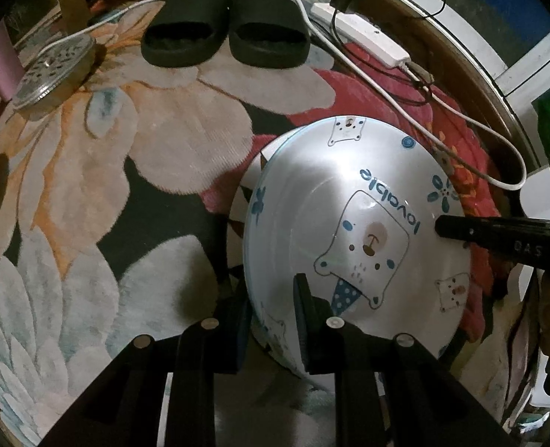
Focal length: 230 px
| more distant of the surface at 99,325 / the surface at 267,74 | the surface at 267,74 |
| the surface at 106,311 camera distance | 12.3 centimeters |
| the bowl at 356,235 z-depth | 14.7 centimeters |
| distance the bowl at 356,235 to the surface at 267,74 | 18.6 centimeters |
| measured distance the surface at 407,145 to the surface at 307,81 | 13.6 centimeters |
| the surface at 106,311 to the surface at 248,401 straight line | 12.2 centimeters |
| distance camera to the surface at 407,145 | 14.6 centimeters |
